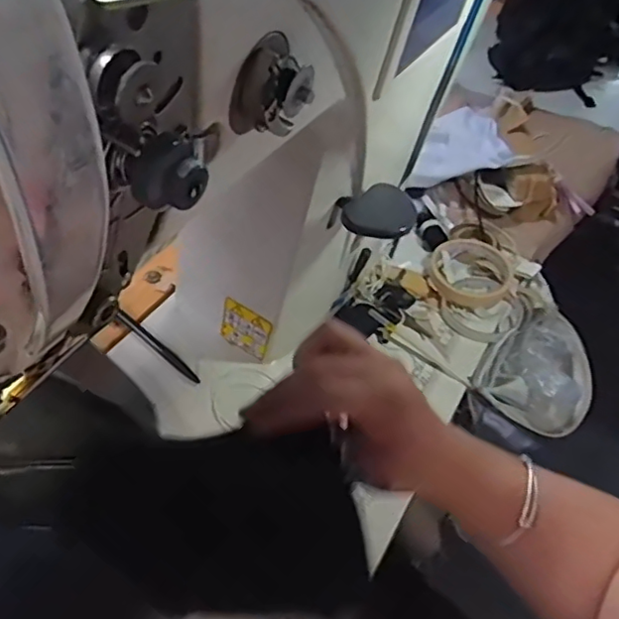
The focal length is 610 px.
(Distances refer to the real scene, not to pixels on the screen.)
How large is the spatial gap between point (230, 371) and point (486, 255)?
320 millimetres

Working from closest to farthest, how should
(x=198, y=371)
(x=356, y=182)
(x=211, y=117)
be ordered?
(x=211, y=117) < (x=356, y=182) < (x=198, y=371)

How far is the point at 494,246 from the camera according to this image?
0.709 m

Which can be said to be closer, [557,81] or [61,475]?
[61,475]

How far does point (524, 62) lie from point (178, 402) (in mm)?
833

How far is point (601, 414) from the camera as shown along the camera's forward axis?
1300 mm

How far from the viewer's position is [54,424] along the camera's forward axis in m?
0.307

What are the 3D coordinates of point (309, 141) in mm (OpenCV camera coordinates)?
(0, -108, 393)

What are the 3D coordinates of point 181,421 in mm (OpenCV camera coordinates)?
(-107, 93, 513)

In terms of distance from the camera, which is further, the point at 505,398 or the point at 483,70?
the point at 483,70

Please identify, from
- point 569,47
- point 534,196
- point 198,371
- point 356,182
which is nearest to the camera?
point 356,182

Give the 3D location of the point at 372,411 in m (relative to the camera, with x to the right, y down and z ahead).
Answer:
(0.033, 0.053, 0.320)

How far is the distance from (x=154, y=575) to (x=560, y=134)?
81.4cm

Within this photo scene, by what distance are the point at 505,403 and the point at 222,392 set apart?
0.911ft

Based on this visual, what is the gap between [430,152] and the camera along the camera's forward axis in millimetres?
775

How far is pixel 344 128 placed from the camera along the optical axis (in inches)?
14.98

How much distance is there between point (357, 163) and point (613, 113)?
28.23 inches

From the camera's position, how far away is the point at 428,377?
602mm

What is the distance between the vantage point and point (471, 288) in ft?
2.189

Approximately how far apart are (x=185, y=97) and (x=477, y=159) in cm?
61.5

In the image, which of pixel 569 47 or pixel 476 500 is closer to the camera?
pixel 476 500

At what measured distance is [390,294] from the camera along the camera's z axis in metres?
0.642

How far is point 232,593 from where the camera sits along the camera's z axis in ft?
0.938
